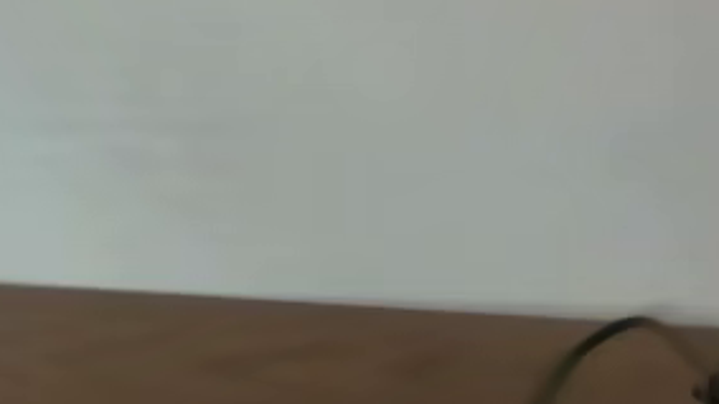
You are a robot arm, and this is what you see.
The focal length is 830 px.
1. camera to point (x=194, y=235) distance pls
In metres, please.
around 0.669 metres
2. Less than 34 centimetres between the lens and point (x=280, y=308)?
nope
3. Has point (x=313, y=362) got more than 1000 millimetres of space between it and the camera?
nope
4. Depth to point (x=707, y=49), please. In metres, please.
around 0.596 metres
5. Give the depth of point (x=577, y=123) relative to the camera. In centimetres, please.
around 61.9 centimetres
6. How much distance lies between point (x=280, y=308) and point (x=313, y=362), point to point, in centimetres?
around 8.4 centimetres
